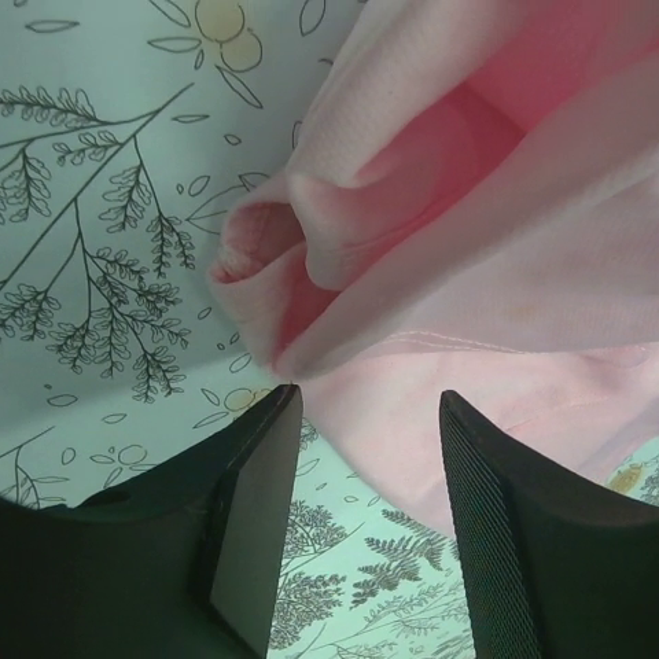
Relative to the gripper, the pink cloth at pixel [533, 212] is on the right.
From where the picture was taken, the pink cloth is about 3.1 inches away.
